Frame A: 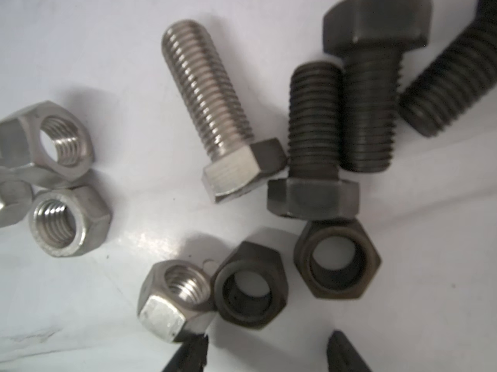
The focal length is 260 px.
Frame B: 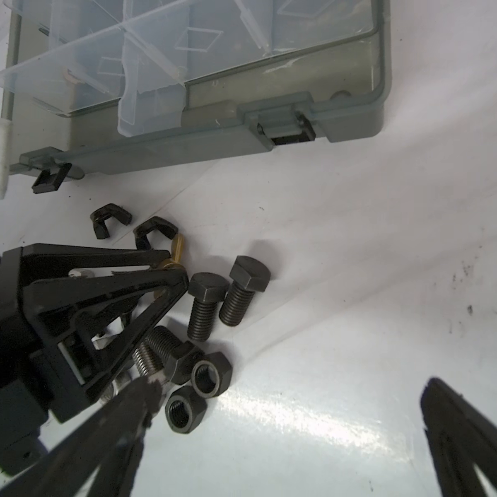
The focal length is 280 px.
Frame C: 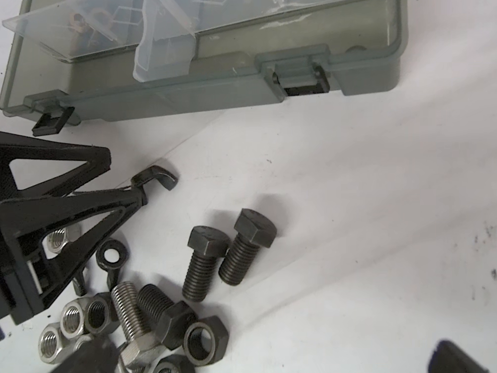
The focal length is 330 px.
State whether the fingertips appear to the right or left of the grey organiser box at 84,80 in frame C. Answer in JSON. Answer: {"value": "right"}
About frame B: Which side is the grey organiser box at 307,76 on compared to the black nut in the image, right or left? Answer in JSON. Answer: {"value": "right"}
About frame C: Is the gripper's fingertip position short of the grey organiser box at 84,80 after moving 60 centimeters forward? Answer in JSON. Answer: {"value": false}
